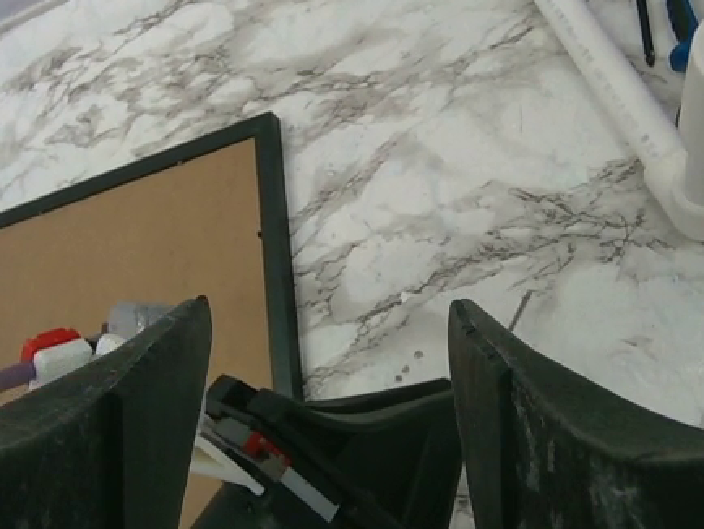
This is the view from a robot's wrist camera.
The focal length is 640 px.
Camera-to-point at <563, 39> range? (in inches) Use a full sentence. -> The point at <563, 39> sits 15.1 in from the camera.
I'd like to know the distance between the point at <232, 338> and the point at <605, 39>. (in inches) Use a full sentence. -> A straight line from the point at <232, 338> to the point at <605, 39> would be 11.9 in long.
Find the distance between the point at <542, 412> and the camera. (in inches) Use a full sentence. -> The camera is separated from the point at <542, 412> by 3.3 in.
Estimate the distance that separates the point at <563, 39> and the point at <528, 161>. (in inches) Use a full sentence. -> The real-world distance between the point at <563, 39> and the point at <528, 161> is approximately 3.1 in.
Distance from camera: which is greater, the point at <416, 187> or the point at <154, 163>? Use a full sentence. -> In this photo, of the point at <416, 187> and the point at <154, 163>, the more distant one is the point at <154, 163>.
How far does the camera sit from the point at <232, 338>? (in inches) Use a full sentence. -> From the lens, the point at <232, 338> is about 17.2 in away.
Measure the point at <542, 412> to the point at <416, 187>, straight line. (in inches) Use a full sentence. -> Measured in 3D, the distance from the point at <542, 412> to the point at <416, 187> is 13.7 in.
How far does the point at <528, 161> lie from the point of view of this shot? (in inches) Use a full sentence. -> The distance from the camera to the point at <528, 161> comes out to 15.5 in.
